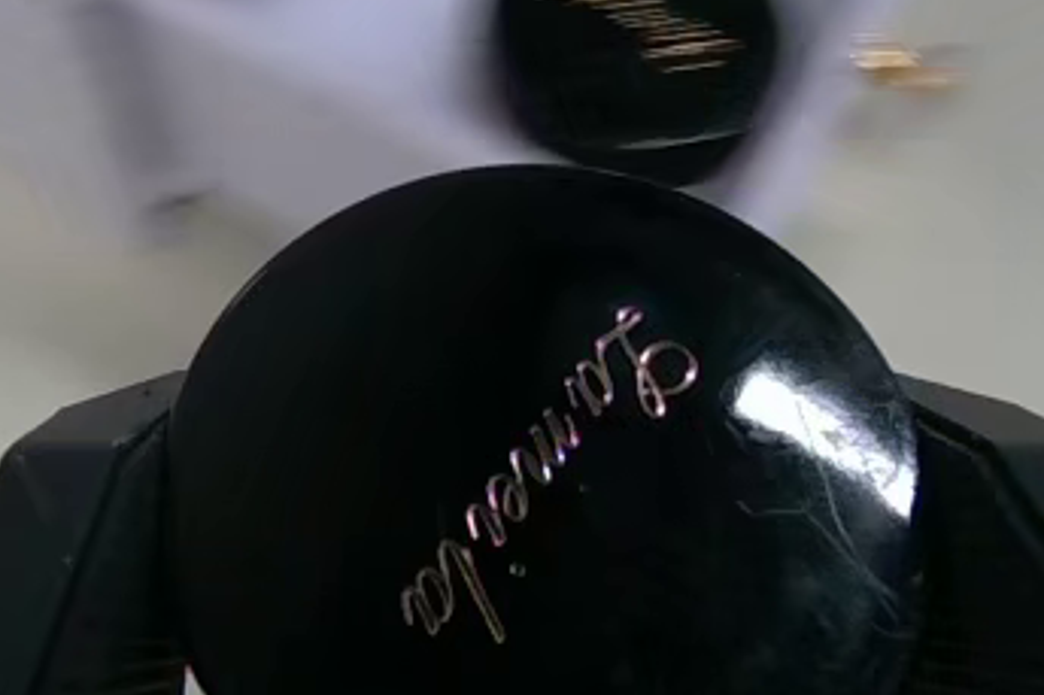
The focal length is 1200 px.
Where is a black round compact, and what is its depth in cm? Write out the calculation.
Location: (544, 468)
Endpoints: (171, 529), (915, 529)
Size in the image = 915 - 171 = 744 px
Actual size ≈ 4.6 cm
Distance = focal length × actual size / size in the image = 1200 × 4.6 / 744 = 7.4 cm
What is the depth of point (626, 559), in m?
0.073
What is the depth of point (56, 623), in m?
0.063
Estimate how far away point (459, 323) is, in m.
0.080
